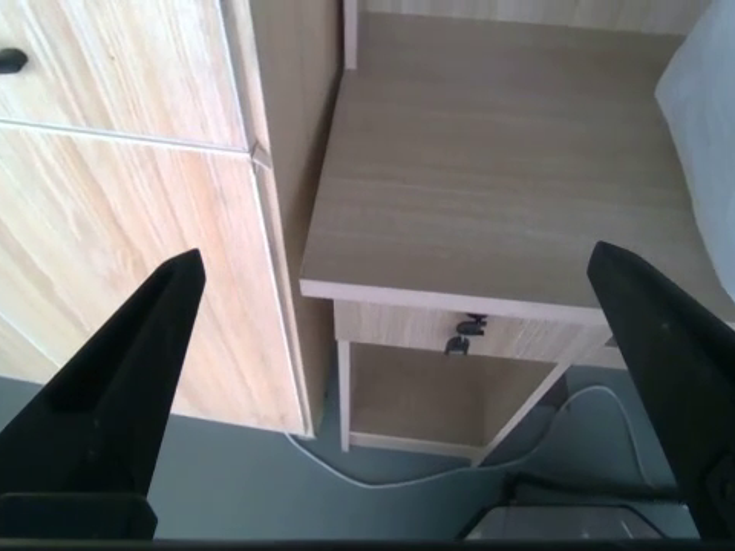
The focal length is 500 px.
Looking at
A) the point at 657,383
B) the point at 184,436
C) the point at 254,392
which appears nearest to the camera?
the point at 657,383

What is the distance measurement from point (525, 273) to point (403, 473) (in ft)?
2.254

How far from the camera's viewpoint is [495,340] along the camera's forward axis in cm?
53.5

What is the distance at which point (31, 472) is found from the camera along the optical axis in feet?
0.227

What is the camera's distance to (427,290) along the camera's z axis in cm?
44.4

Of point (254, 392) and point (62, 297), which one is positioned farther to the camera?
point (254, 392)

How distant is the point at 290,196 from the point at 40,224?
0.842 feet

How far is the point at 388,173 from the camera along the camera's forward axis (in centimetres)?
52.5

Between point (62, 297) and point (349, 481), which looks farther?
point (349, 481)

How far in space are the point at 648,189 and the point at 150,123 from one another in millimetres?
480

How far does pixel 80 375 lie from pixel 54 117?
14.72 inches

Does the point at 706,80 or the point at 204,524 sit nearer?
the point at 706,80

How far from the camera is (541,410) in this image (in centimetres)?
110.3

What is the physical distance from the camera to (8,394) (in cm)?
110.2

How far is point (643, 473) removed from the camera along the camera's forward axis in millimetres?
1041

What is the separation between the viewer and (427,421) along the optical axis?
958 millimetres

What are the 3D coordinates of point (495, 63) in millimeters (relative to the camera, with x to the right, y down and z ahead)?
(158, -266, 651)

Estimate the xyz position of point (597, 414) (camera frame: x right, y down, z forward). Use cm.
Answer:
(49.0, 29.8, 110.5)

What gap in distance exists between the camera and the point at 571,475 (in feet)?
3.386

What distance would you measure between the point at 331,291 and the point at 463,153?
0.721 feet

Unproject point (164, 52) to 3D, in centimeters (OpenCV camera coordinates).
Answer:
(-13.1, -14.2, 32.0)

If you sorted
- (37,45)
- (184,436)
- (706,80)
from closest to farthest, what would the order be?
(37,45) < (706,80) < (184,436)

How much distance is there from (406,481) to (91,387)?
1.011 m
